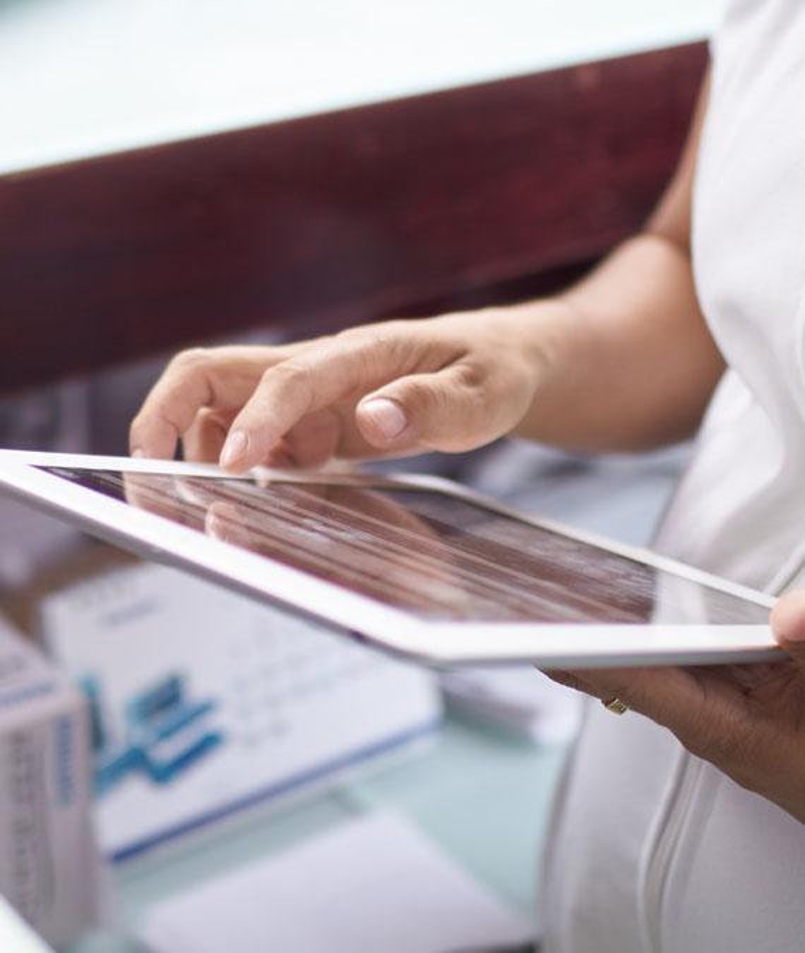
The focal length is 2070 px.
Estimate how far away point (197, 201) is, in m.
0.784
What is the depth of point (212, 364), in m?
0.640
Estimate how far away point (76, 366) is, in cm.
76.8
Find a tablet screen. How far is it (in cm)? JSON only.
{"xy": [427, 552], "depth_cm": 56.0}
